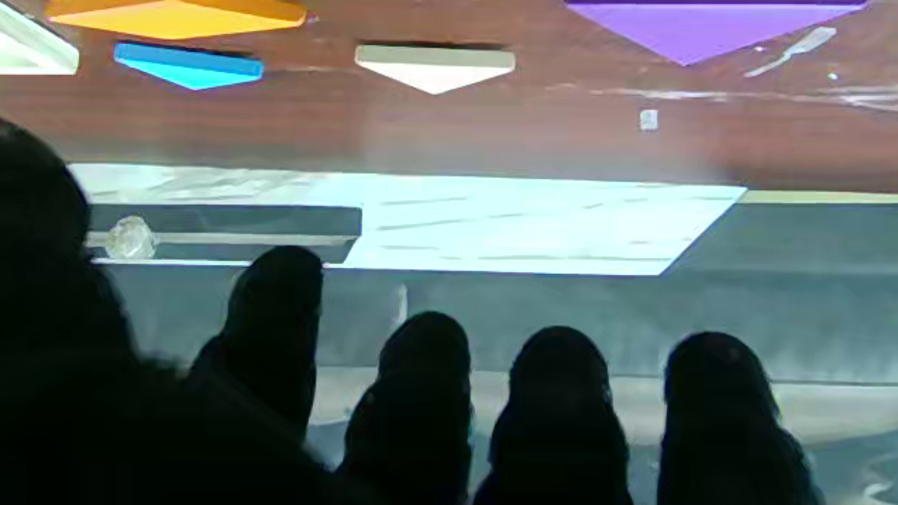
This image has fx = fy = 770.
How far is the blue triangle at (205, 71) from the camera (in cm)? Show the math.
Real size ≈ 6.2 cm
Endpoints: (115, 59), (257, 78)
Apparent size = √((257 - 115)² + (78 - 59)²) = 143 px
Distance = focal length · real size / apparent size = 770 · 6.2 / 143 = 33.4 cm
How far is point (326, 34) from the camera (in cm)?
31.2
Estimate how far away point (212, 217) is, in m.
0.678
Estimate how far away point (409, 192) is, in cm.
66.1
